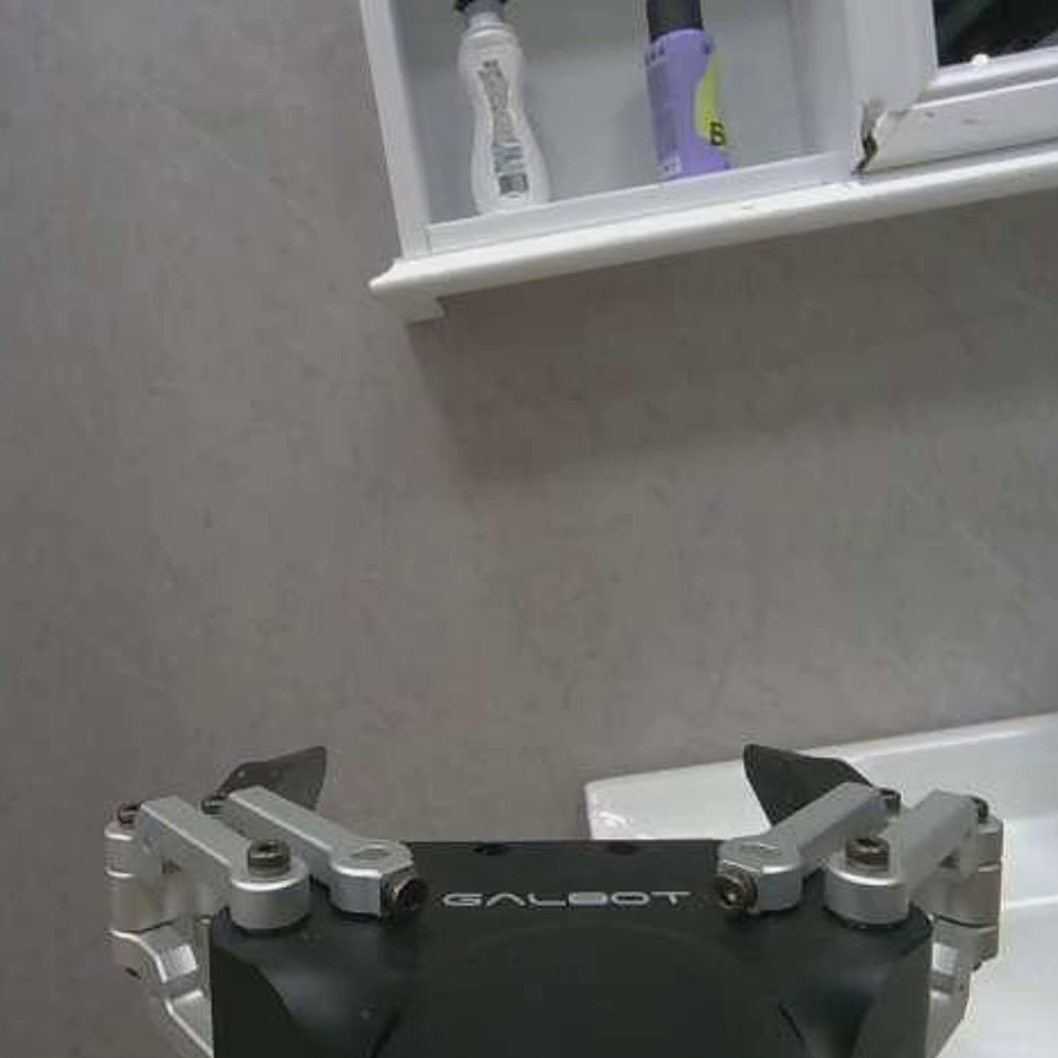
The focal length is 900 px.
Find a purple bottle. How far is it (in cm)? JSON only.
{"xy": [692, 135], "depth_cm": 54.8}
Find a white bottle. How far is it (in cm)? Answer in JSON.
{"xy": [510, 171], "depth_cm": 55.8}
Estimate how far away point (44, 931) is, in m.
0.720
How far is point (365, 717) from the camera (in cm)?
68.5
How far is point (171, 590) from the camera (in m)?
0.677
